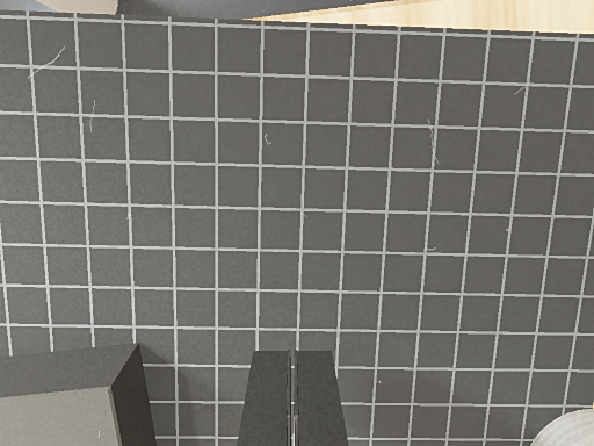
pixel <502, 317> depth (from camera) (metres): 0.18
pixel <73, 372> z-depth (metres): 0.16
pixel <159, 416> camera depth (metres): 0.19
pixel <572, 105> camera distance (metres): 0.17
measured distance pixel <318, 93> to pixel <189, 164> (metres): 0.05
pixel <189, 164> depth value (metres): 0.17
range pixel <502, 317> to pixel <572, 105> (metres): 0.08
